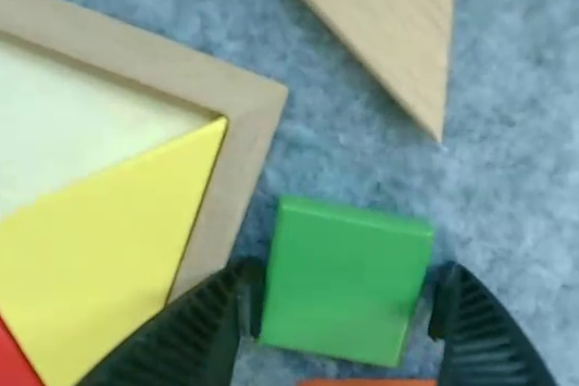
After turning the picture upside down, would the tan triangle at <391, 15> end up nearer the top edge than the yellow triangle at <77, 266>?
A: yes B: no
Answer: B
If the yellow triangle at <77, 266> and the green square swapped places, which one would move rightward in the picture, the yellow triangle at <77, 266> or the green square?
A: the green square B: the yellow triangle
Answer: B
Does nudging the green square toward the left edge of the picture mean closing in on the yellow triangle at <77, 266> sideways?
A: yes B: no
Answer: A
